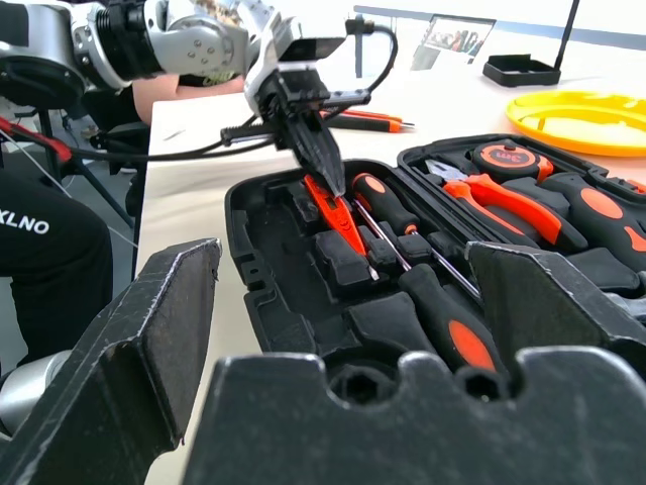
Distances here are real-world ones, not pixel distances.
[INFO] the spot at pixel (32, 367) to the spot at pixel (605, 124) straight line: 0.644 metres
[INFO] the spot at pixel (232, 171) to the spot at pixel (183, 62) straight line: 0.116 metres
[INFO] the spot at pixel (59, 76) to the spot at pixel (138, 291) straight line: 0.323 metres
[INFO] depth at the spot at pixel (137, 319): 0.061 metres
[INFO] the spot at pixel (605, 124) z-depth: 0.469 metres
